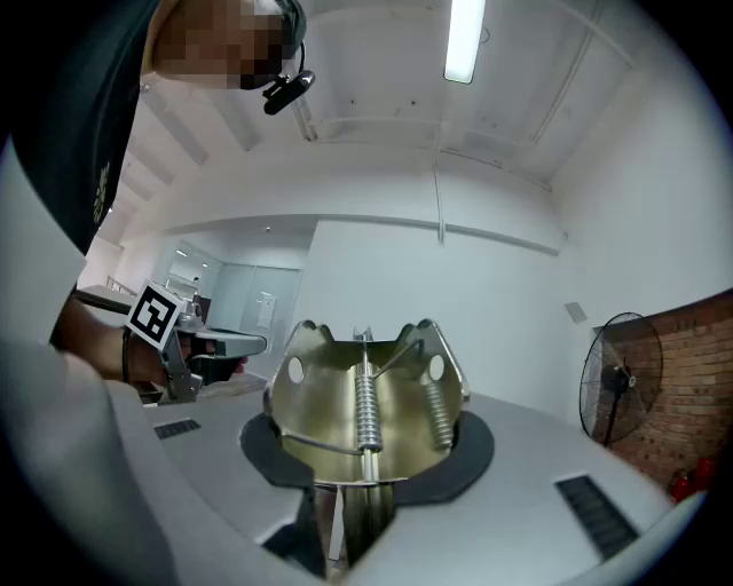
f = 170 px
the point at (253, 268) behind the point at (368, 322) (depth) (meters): 2.32
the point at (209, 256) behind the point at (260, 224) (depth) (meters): 1.65
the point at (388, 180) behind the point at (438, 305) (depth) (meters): 0.28
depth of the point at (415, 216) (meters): 1.27
